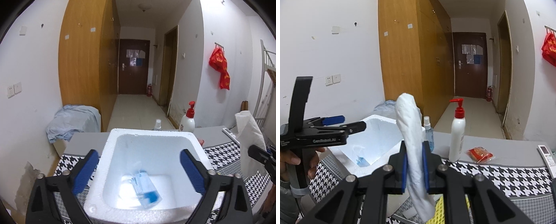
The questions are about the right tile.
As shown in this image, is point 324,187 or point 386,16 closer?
point 324,187

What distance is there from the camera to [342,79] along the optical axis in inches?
41.29

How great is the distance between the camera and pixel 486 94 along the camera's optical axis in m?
3.228

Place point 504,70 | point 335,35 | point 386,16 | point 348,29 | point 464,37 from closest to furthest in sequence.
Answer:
point 335,35, point 348,29, point 386,16, point 504,70, point 464,37

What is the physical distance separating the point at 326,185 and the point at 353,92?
3.707ft

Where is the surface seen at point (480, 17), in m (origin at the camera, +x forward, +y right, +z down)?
(2.448, 1.894, -2.803)

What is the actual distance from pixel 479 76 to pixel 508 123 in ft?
7.008

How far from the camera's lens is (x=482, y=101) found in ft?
10.437

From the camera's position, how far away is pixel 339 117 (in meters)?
0.246

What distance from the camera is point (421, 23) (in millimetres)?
1215

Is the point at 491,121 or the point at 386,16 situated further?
the point at 491,121

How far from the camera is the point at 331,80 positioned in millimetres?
925

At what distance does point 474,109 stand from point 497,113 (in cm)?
57.7

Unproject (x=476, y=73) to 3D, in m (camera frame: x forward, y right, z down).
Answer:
(3.234, 1.739, -1.157)

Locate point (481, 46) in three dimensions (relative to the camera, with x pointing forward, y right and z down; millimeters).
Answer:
(2850, 1861, -1917)

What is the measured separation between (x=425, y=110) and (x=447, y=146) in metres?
1.146

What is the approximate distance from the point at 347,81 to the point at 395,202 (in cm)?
125.4

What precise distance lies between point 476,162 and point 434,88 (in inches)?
63.80

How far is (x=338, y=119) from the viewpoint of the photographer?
0.240 meters

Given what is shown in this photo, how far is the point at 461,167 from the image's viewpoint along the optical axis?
1.085ft

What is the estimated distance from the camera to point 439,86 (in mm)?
2087

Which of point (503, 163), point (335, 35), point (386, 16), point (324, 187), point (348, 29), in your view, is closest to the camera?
point (324, 187)

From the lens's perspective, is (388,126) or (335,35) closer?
(388,126)
